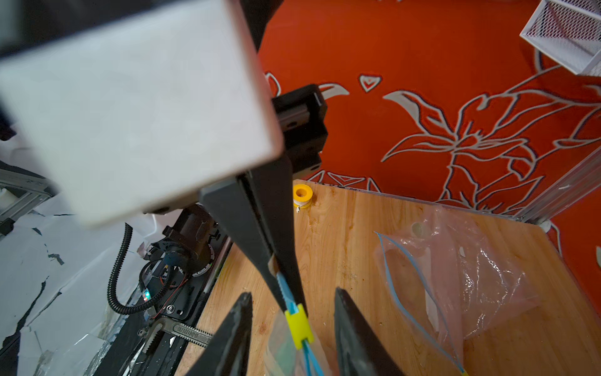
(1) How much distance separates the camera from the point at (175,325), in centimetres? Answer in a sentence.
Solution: The depth of the point at (175,325) is 36.8 centimetres.
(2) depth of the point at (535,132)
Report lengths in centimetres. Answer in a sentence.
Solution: In this image, the depth of the point at (535,132) is roughly 42.9 centimetres.
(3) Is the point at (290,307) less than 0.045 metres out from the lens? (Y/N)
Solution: N.
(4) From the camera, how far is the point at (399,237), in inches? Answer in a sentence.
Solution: In this image, the depth of the point at (399,237) is roughly 19.5 inches.
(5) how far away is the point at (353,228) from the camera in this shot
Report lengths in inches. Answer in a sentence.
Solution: The point at (353,228) lies at roughly 20.1 inches from the camera.
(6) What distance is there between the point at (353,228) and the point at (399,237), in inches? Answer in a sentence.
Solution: The distance separating the point at (353,228) and the point at (399,237) is roughly 4.2 inches.
